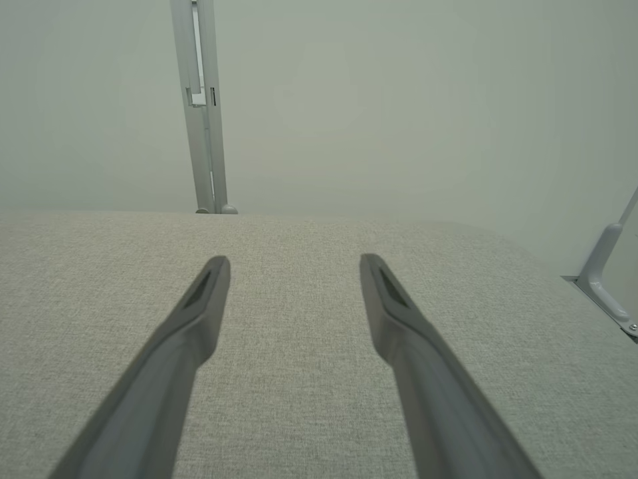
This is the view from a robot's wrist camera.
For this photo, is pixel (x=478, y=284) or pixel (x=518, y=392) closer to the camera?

Pixel (x=518, y=392).

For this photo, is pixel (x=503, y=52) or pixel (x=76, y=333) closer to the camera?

Pixel (x=76, y=333).

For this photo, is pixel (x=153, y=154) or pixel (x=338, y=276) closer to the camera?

Pixel (x=338, y=276).

